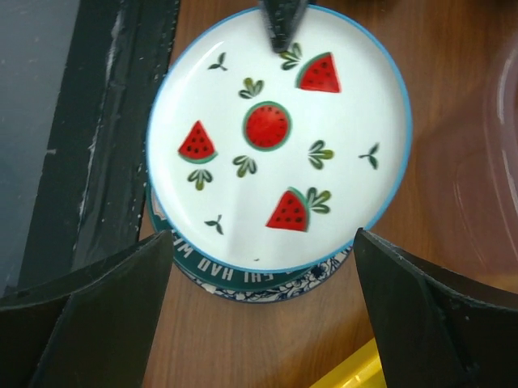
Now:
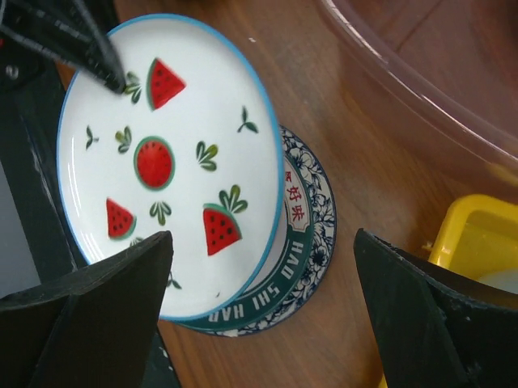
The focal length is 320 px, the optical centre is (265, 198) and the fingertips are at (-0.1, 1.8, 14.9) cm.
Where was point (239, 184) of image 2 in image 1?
[332, 193]
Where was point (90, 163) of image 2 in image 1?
[205, 82]
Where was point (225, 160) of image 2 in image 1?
[333, 168]
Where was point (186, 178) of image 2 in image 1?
[288, 157]
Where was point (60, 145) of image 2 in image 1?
[192, 48]
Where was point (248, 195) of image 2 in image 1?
[334, 205]
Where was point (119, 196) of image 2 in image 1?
[212, 127]
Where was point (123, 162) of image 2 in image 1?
[237, 105]
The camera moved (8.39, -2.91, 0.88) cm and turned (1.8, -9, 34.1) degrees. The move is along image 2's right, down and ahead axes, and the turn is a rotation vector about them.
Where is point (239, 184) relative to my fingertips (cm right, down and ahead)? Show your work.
Same point in image 1: (332, 193)
Lens distortion: small
With the camera's turn undone = (332, 193) rotated by (-1.8, 9, -34.1) degrees = (371, 149)
Disparity in x = 371 − 239 = 132 px
Pixels from centre = 371 − 265 = 106 px
Depth = (focal length × move right − pixels from centre × move ahead) / disparity = (320 × 8.39 − 106 × 0.88) / 132 = (2684.8 − 93.28) / 132 = 2591.52 / 132 = 19.6 cm
Right of the camera = (x − centre x) × depth / focal length = (239 − 265) × 19.6 / 320 = -1.6 cm
Down from the camera = (y − centre y) × depth / focal length = (184 − 198) × 19.6 / 320 = -0.9 cm
Offset = (right, down, depth) − fingertips = (-1.6, -0.9, 19.6) − (-0.1, 1.8, 14.9) = (-1.5, -2.7, 4.7) cm
Between the fingers? no
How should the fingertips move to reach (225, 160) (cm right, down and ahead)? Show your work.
Same point in image 1: (333, 168)
Lens distortion: small
With the camera's turn undone = (333, 168) rotated by (-1.8, 9, -34.1) degrees = (357, 128)
Disparity in x = 357 − 225 = 132 px
Pixels from centre = 357 − 265 = 92 px
Depth = (focal length × move right − pixels from centre × move ahead) / disparity = (320 × 8.39 − 92 × 0.88) / 132 = (2684.8 − 80.96) / 132 = 2603.84 / 132 = 19.7 cm
Right of the camera = (x − centre x) × depth / focal length = (225 − 265) × 19.7 / 320 = -2.5 cm
Down from the camera = (y − centre y) × depth / focal length = (160 − 198) × 19.7 / 320 = -2.3 cm
Offset = (right, down, depth) − fingertips = (-2.5, -2.3, 19.7) − (-0.1, 1.8, 14.9) = (-2.4, -4.1, 4.8) cm
Between the fingers? no
